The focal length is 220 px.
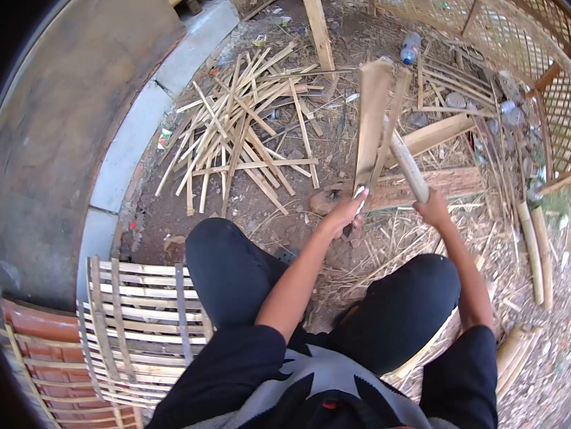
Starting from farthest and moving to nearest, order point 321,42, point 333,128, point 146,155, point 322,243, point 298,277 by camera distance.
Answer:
point 146,155 > point 333,128 > point 321,42 > point 322,243 > point 298,277

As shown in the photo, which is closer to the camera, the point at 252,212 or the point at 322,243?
the point at 322,243

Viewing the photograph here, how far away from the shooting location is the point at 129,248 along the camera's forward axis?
92.1cm

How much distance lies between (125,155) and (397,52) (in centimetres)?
141.5

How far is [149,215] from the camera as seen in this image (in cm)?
90.3

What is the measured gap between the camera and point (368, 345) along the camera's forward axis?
0.339 m

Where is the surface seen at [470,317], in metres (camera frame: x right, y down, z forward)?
(0.335, 0.191, 0.263)

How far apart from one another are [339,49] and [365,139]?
0.840 m

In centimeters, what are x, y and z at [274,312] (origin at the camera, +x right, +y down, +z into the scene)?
(-2.2, 16.9, 35.3)

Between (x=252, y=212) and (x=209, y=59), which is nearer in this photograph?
(x=252, y=212)

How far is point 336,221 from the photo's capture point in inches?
17.71

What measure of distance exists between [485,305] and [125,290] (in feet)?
3.463

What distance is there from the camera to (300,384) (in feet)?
0.761

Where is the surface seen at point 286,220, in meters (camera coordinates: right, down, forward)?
(0.004, 0.021, 0.786)

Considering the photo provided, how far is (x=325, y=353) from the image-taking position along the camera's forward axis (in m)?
0.382

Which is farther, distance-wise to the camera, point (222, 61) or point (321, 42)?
point (222, 61)

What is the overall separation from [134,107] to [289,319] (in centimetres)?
100.0

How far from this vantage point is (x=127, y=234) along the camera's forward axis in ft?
2.958

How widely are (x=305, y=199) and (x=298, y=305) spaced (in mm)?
469

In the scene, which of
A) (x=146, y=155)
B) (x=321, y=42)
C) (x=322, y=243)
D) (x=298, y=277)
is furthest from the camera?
(x=146, y=155)

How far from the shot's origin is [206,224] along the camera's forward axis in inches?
13.93

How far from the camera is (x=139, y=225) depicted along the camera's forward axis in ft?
2.934

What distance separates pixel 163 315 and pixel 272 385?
656 millimetres
